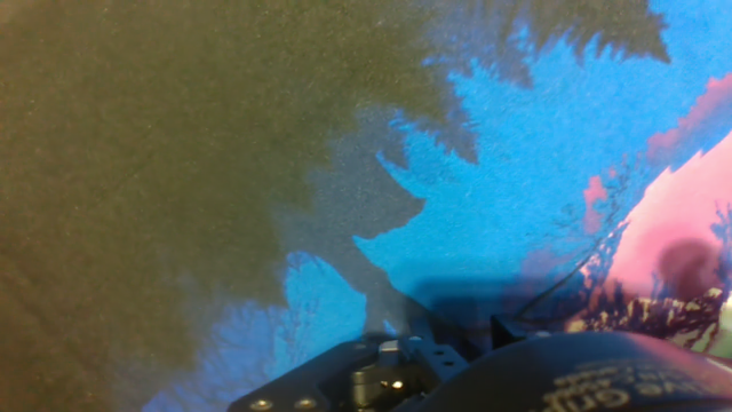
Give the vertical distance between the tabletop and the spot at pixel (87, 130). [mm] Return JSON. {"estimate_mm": 0}
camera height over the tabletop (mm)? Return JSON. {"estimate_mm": 229}
